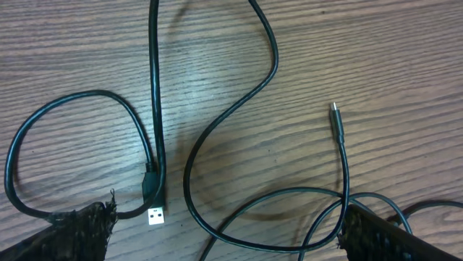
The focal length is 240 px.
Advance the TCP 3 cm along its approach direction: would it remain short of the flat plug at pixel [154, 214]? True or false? true
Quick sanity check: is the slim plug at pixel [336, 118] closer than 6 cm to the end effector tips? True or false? false
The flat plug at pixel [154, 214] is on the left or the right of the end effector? left
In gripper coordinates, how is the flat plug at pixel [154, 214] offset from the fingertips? 5.9 cm to the left, then 6.5 cm down, then 6.6 cm forward
